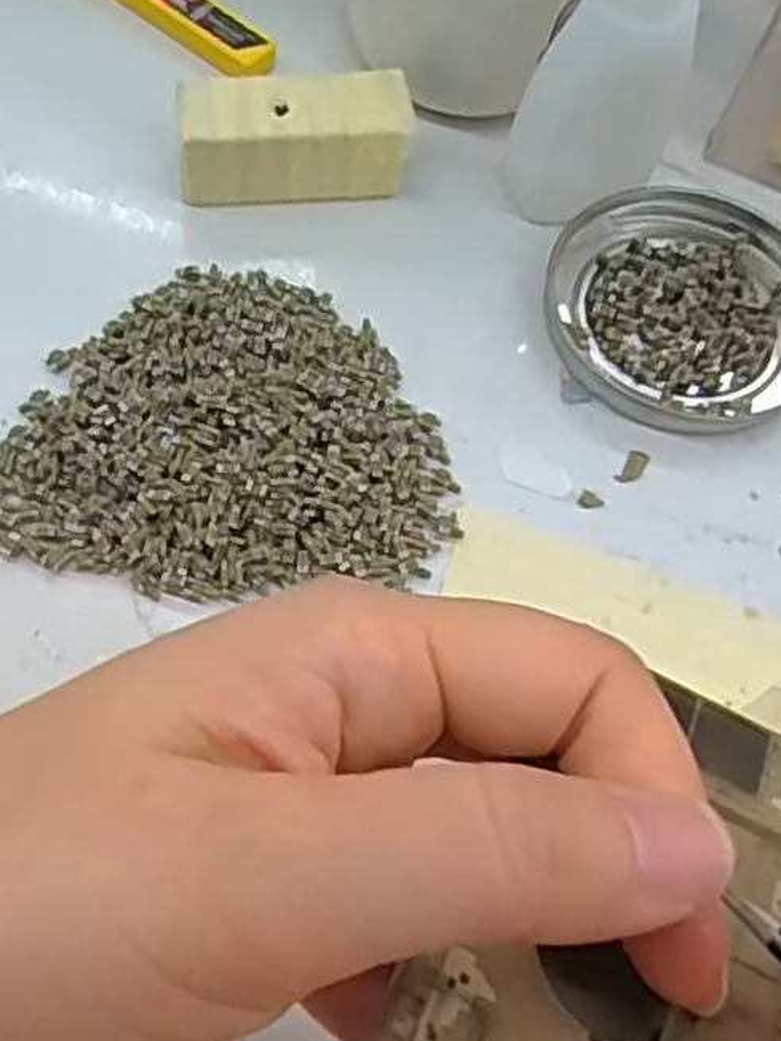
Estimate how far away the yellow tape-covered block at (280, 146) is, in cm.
29.5
